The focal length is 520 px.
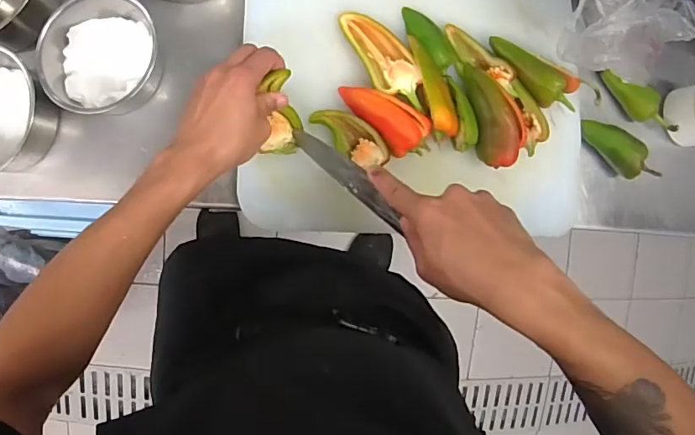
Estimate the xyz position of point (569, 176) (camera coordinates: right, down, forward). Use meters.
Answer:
(0.262, -0.048, 0.569)

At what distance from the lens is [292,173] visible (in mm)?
517

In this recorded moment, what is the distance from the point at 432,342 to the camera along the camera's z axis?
1.576 ft

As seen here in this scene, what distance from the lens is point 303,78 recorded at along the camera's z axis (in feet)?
1.695

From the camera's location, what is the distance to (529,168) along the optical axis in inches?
22.12

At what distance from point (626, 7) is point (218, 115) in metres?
0.393

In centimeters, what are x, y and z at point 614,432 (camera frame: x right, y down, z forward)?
(19.1, 14.5, 30.6)

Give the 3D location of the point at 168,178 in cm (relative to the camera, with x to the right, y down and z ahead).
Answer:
(-13.3, -3.0, 37.1)

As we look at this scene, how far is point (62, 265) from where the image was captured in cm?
32.1

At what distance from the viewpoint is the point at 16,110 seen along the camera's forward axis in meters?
0.472

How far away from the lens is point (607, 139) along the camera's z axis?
0.568 m

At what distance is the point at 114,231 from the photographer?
34.1 centimetres

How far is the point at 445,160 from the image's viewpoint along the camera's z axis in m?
0.563
